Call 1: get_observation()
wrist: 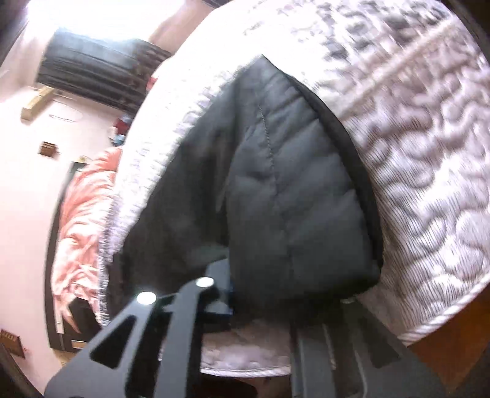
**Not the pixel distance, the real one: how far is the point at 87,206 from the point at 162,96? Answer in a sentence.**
The Euclidean distance from the point at 87,206 to the point at 162,96 measures 92.8cm.

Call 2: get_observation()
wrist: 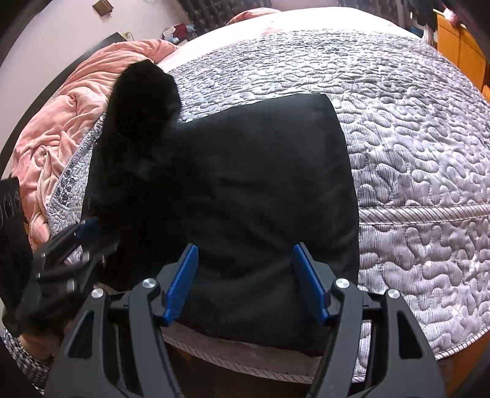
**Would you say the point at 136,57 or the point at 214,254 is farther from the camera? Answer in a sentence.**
Of the point at 136,57 and the point at 214,254, the one farther from the camera is the point at 136,57.

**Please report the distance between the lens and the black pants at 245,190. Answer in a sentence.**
In camera coordinates, the black pants at 245,190 have a depth of 14.7cm.

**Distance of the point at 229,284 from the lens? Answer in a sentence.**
The point at 229,284 lies at roughly 13.0cm from the camera.

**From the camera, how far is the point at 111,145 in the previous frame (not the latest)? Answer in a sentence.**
In camera coordinates, the point at 111,145 in the previous frame (not the latest) has a depth of 200.6cm.

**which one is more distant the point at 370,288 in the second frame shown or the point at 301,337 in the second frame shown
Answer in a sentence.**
For the point at 370,288 in the second frame shown versus the point at 301,337 in the second frame shown, the deeper object is the point at 370,288 in the second frame shown.

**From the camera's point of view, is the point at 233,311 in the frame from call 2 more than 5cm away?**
Yep

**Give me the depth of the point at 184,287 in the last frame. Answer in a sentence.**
The depth at the point at 184,287 in the last frame is 9.0cm.

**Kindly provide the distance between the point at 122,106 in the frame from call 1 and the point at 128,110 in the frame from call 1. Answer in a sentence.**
As the crow flies, the point at 122,106 in the frame from call 1 to the point at 128,110 in the frame from call 1 is 13.8cm.

